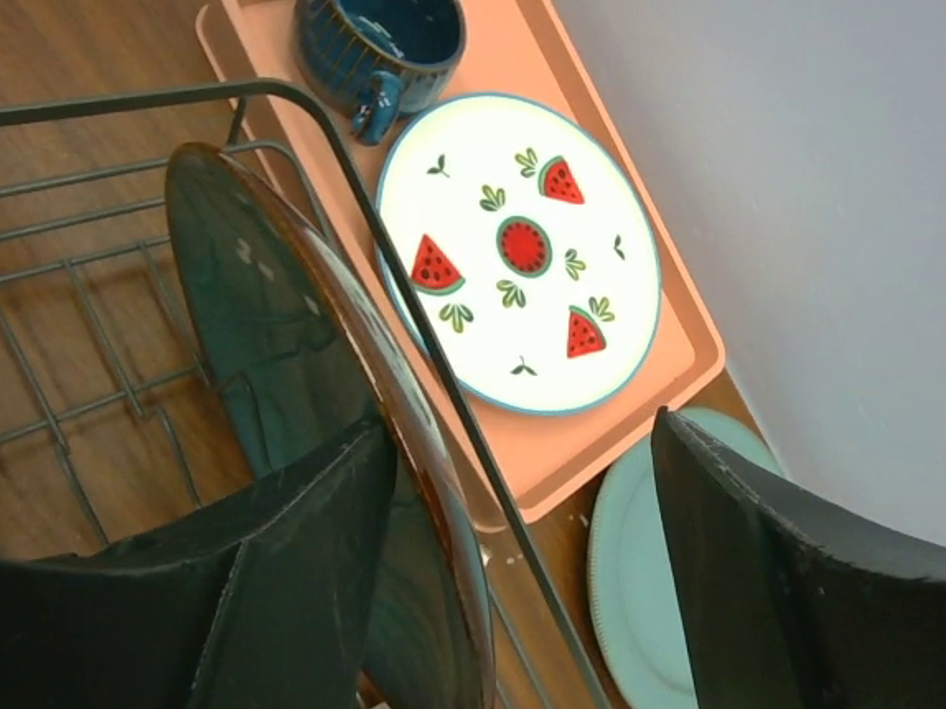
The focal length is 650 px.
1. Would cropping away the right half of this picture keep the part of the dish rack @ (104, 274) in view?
yes
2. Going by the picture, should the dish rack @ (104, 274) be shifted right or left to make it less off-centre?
right
